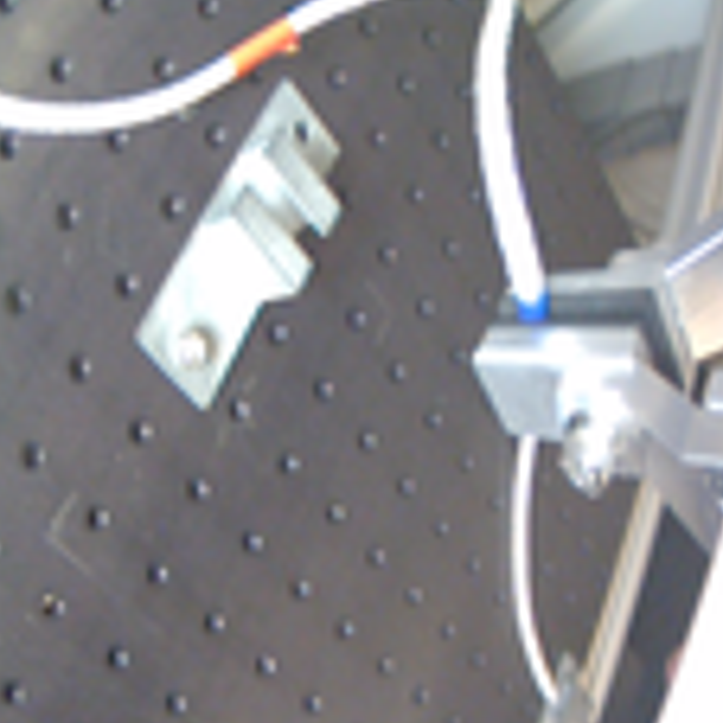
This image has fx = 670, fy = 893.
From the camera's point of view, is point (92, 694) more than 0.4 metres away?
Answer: No
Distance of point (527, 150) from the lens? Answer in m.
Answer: Maybe 0.318 metres.
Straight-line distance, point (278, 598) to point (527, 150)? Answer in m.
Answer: Around 0.199 metres.
